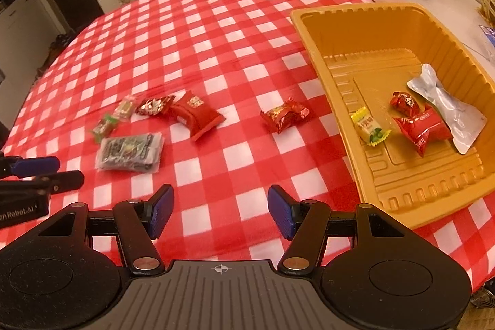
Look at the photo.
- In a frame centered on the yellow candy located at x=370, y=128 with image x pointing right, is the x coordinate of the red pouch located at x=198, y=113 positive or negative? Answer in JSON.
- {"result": "negative"}
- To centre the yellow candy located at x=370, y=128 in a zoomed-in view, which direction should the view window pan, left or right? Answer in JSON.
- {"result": "right"}
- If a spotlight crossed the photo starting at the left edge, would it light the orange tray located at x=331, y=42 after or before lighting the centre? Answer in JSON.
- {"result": "after"}
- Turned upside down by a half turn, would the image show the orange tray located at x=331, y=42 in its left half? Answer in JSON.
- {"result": "yes"}
